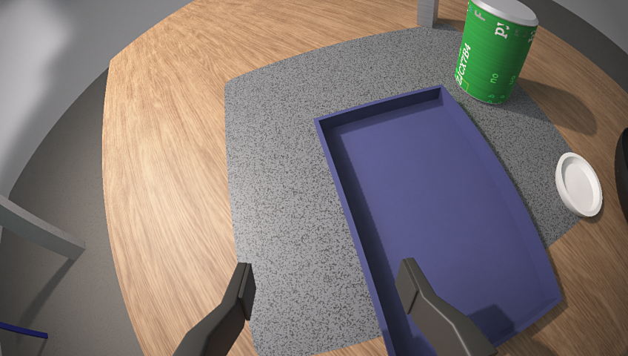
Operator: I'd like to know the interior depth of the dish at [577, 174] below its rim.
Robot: 8 millimetres
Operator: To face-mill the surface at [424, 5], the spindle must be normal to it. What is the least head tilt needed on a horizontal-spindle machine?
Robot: 0°
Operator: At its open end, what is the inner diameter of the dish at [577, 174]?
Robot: 62 millimetres
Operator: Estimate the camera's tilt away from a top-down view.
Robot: 31°
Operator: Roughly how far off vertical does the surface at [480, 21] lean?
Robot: 0°
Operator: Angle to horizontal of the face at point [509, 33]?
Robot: 90°
